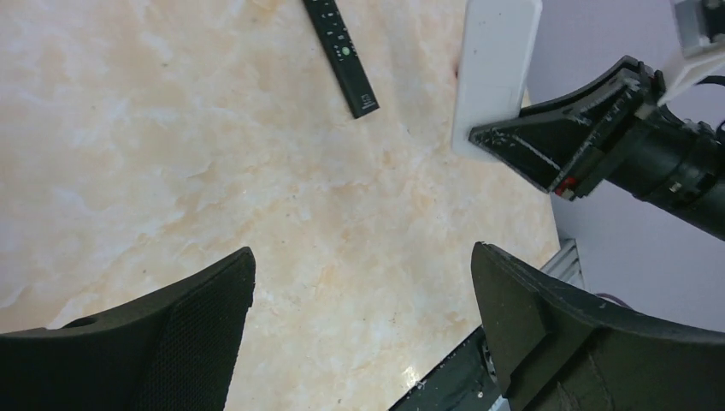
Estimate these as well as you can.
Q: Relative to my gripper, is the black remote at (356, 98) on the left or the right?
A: Left
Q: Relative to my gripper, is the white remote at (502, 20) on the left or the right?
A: Right
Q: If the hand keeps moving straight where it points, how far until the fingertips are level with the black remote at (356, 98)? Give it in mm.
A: 276mm
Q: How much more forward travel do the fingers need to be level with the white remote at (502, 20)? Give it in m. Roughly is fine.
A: 0.20m
